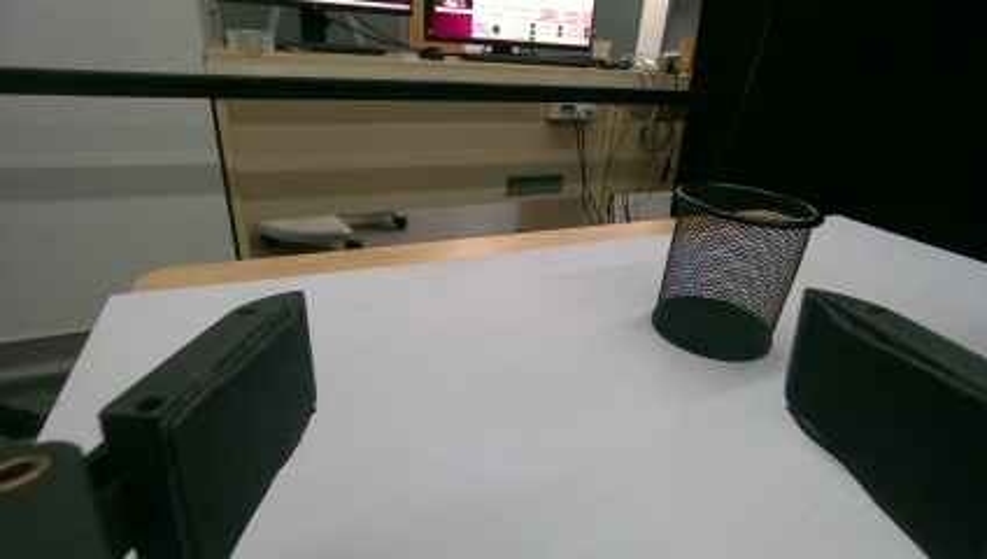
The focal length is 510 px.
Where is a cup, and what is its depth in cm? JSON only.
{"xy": [746, 227], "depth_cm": 29.4}
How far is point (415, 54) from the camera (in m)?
1.578
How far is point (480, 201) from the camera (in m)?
1.624
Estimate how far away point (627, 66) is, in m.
1.749
